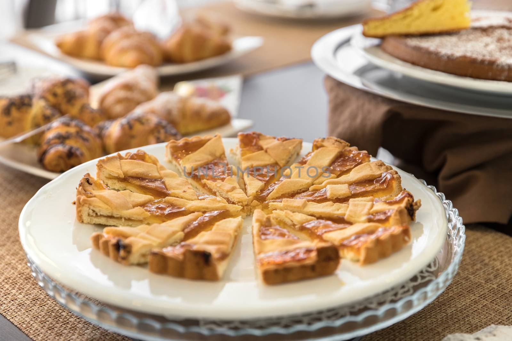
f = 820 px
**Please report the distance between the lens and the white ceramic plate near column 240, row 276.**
Roughly 580 mm

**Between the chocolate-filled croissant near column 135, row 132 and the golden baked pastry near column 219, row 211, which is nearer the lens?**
The golden baked pastry

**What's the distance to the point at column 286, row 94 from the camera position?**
Roughly 1044 mm

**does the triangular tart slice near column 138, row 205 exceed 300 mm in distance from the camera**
Yes

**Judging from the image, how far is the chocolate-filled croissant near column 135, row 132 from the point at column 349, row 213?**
Roughly 300 mm

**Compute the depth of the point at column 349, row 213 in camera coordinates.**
Roughly 629 mm

